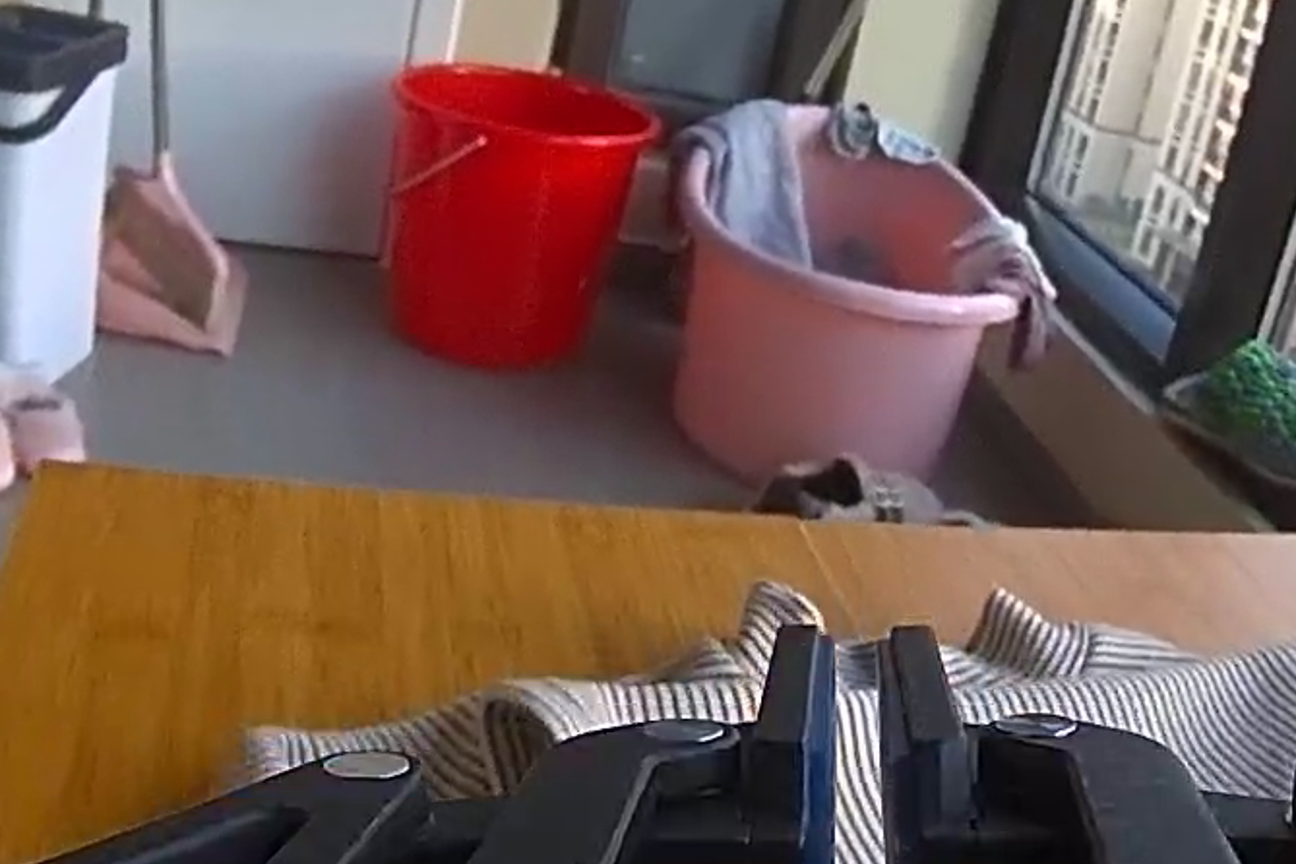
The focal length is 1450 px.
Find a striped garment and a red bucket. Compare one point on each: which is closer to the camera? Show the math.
Striped garment: at (1242, 713), depth ~ 40.4 cm
Red bucket: at (510, 173), depth ~ 167.9 cm
Comparison: 40.4 < 167.9
Closer to the camera: striped garment
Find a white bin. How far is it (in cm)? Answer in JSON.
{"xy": [16, 93], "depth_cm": 124.6}
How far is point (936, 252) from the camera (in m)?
1.851
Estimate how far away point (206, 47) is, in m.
1.796
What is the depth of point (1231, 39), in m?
1.724
